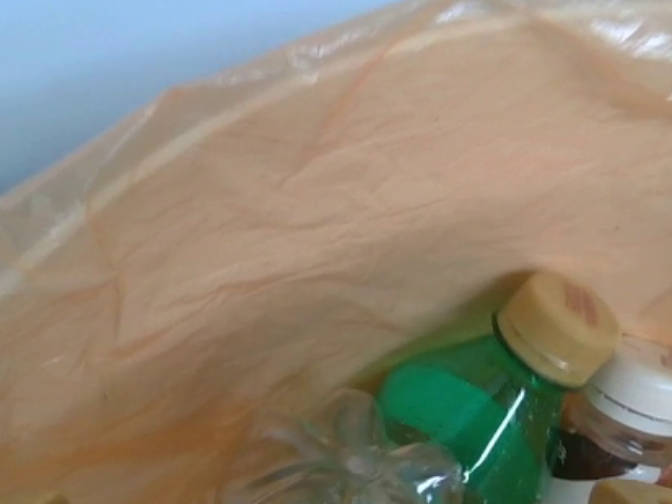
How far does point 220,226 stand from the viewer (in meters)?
0.12

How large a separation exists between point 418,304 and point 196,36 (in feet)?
1.14

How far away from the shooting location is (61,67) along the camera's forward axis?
0.44 m

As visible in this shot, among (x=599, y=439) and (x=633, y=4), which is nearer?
(x=633, y=4)

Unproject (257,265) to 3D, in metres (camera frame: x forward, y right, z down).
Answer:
(0.140, -0.017, 0.003)

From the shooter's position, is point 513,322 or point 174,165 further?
point 513,322

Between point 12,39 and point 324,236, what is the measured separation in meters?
0.36

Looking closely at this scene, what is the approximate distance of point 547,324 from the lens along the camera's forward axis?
6.77 inches

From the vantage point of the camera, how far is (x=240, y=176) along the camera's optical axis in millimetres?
116

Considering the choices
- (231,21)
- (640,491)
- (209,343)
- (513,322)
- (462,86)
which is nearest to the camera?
(640,491)

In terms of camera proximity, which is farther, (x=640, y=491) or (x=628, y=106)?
(x=628, y=106)

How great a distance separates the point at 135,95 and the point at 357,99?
408mm

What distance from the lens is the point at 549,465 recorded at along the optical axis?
193 millimetres

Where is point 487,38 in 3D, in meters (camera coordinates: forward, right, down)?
(0.117, 0.027, -0.039)

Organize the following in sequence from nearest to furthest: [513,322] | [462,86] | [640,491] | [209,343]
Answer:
[640,491] → [462,86] → [209,343] → [513,322]

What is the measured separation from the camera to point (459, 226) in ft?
0.53

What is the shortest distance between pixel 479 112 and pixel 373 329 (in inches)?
3.24

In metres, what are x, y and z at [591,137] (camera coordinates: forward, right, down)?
(0.139, 0.055, -0.025)

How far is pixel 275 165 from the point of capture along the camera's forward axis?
0.393 feet

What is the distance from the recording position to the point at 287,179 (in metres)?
0.12

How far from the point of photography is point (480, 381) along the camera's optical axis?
180mm

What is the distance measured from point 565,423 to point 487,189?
0.293 ft

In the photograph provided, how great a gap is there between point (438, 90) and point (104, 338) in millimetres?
79
